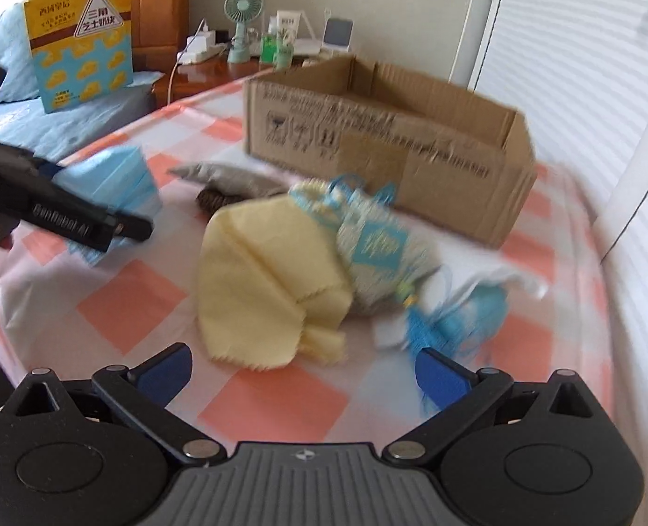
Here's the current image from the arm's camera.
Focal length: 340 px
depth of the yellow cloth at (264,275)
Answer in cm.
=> 18.6 cm
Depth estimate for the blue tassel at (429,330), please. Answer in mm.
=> 170 mm
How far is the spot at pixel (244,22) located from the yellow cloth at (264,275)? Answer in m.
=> 0.841 m
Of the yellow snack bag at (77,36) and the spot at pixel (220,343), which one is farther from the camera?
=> the yellow snack bag at (77,36)
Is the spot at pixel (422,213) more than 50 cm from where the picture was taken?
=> no
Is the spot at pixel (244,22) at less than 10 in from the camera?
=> no
